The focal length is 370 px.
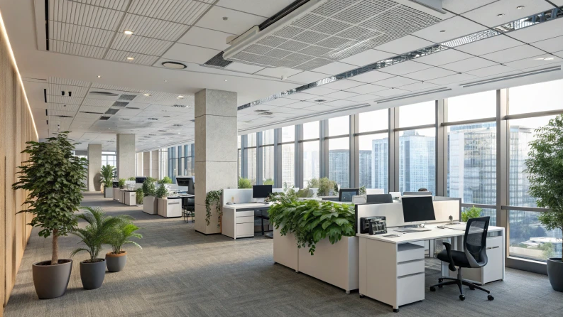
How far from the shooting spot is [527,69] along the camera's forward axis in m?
6.25

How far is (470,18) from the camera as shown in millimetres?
4314

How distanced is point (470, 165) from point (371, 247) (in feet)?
16.3

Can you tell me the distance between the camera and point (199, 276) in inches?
224

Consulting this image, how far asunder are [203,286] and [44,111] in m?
9.70

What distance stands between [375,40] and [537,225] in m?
5.04

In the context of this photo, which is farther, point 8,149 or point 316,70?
point 316,70

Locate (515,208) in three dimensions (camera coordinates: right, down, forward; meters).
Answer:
(4.53, 0.97, 7.14)

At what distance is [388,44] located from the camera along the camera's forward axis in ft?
17.4

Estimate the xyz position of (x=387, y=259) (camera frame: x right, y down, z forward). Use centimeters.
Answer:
(126, 120, 439)

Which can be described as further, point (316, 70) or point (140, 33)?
point (316, 70)

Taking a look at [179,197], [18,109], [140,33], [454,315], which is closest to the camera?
[454,315]

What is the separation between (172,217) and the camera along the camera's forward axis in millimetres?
12698

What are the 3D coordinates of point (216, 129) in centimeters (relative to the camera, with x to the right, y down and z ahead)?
(-157, -71, 893)

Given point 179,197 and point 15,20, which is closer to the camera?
point 15,20

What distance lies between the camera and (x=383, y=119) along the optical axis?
36.2ft

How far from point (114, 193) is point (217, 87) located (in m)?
14.4

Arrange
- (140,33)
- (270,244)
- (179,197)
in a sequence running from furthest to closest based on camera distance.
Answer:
1. (179,197)
2. (270,244)
3. (140,33)

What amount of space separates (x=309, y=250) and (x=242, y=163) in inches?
583

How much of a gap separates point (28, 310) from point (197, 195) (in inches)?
204

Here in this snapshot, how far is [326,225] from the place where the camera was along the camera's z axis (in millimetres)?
4940

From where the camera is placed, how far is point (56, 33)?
4.99 metres

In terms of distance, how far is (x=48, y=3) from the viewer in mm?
4105
